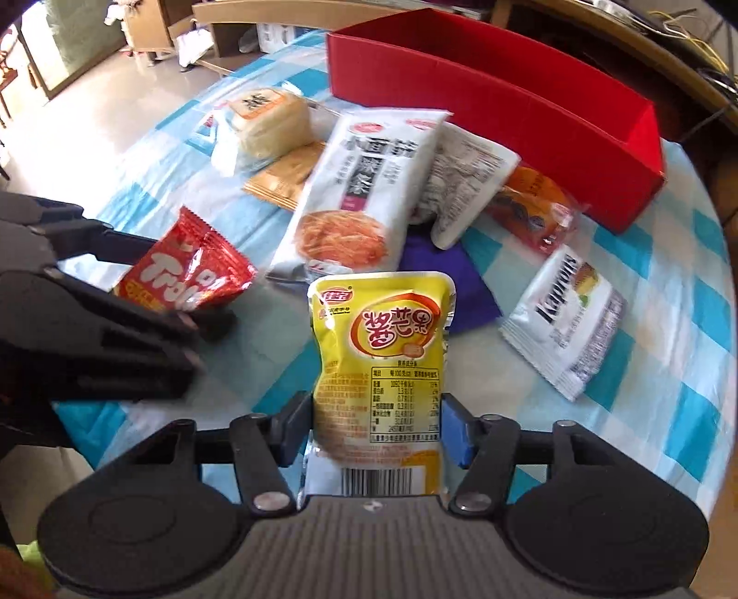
How far away from the viewer does the box located at column 498, row 96 sit?
[A] 0.311m
[B] 0.113m
[C] 0.069m
[D] 0.188m
Answer: D
is point column 292, row 273 behind the yellow sauced-mango pouch located at column 380, row 349 depth-wise
[A] Yes
[B] No
Answer: A
Now find how far the yellow sauced-mango pouch located at column 380, row 349 is from the box located at column 498, row 96.
[A] 0.193m
[B] 0.399m
[C] 0.278m
[D] 0.135m
Answer: A
